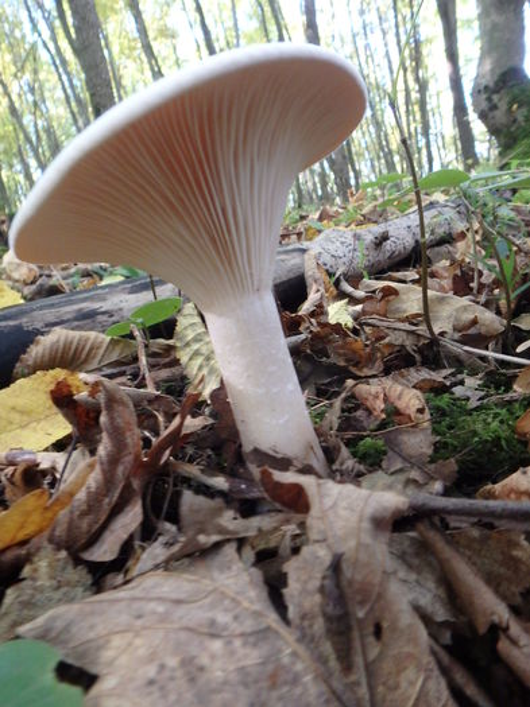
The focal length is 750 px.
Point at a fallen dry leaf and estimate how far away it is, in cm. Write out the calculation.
Pixel: (186, 641)
Edge pixels: (22, 628), (321, 668)
Apparent span = sqrt((321 - 22)^2 + (668 - 628)^2) = 302 px
Actual span: about 6.6 cm
Distance = focal length * actual span / apparent span = 750 * 6.6 / 302 = 16.4 cm
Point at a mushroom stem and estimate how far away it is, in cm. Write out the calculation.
Pixel: (263, 383)
Edge pixels: (232, 300), (296, 466)
Apparent span = sqrt((296 - 232)^2 + (466 - 300)^2) = 178 px
Actual span: about 5.4 cm
Distance = focal length * actual span / apparent span = 750 * 5.4 / 178 = 22.8 cm
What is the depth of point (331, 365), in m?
0.304
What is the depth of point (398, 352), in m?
0.309
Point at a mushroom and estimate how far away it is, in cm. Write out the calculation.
Pixel: (205, 209)
Edge pixels: (193, 68), (250, 463)
Apparent span = sqrt((250 - 193)^2 + (463 - 68)^2) = 399 px
Actual span: about 11.3 cm
Distance = focal length * actual span / apparent span = 750 * 11.3 / 399 = 21.2 cm
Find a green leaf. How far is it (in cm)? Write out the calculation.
Pixel: (147, 315)
Edge pixels: (107, 334), (181, 300)
Apparent span = sqrt((181 - 107)^2 + (334 - 300)^2) = 81 px
Actual span: about 3.1 cm
Distance = focal length * actual span / apparent span = 750 * 3.1 / 81 = 28.7 cm
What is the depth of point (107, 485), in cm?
20.8
